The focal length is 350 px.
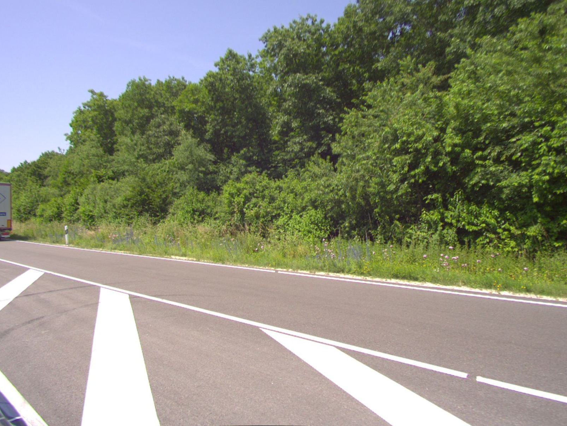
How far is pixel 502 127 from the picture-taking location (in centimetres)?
1071

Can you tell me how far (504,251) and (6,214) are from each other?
92.0ft

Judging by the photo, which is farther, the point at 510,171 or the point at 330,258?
the point at 510,171

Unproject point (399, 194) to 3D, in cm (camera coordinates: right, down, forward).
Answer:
(402, -63, 1254)

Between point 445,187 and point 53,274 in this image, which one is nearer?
point 53,274

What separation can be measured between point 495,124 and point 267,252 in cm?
838

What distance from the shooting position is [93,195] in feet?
90.6

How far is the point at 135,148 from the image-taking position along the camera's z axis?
3225cm

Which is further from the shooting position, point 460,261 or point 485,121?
point 485,121

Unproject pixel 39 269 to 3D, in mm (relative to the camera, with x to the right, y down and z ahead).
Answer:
(-7306, 1635, 10237)

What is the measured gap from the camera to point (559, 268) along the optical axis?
8318 mm

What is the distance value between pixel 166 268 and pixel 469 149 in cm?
997

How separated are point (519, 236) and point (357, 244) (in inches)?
186

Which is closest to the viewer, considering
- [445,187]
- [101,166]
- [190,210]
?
[445,187]

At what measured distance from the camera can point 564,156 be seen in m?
9.76

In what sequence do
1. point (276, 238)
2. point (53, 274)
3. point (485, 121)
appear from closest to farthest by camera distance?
1. point (53, 274)
2. point (485, 121)
3. point (276, 238)

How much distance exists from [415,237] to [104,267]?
9992mm

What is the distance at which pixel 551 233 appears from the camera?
10761mm

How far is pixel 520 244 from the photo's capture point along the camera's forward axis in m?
10.6

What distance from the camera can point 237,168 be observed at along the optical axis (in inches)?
1225

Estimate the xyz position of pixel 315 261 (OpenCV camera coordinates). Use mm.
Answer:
(990, 1487, 11139)

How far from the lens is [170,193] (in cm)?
2475

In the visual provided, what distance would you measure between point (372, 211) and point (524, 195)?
517 cm
